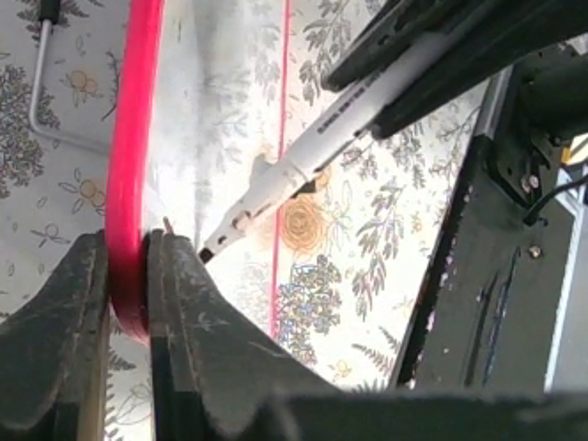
Q: What distance is the spot at x=82, y=356 from the camera at? Give it in cm. No need to be exact.
A: 8 cm
Q: Range to the spot at x=0, y=195? Give it in cm. No need to be exact.
A: 35 cm
Q: What is the depth value of the spot at x=284, y=289? Give it in cm. No need to be exact.
A: 46 cm
Q: Guess how far the spot at x=340, y=195 is from the lens. Give it in cm. No need to be exact.
A: 51 cm
Q: How far back from the lens is the spot at x=521, y=206? Give it in cm. No need to be exact.
A: 64 cm
Q: How far away from the viewer does the spot at x=372, y=259 sit? Give it in cm. No need to be exact.
A: 52 cm
